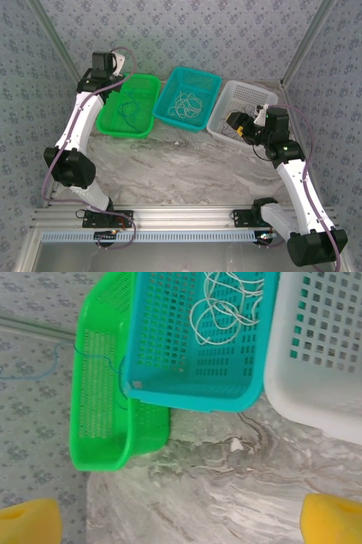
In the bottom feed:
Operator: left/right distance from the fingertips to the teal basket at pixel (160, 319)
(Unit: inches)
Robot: 1.0 in to the left
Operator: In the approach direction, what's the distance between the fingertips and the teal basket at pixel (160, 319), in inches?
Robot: 16.5 in
